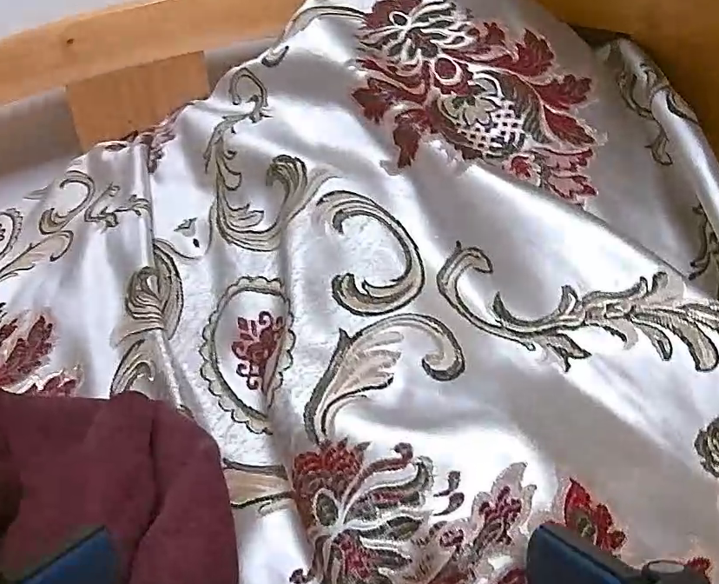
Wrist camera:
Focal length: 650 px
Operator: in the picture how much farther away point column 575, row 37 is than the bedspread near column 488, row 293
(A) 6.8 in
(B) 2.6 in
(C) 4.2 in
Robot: C
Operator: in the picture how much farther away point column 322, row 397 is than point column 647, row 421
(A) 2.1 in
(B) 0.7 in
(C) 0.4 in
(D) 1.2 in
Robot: D
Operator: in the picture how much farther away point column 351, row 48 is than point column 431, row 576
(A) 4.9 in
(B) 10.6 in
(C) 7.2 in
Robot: C
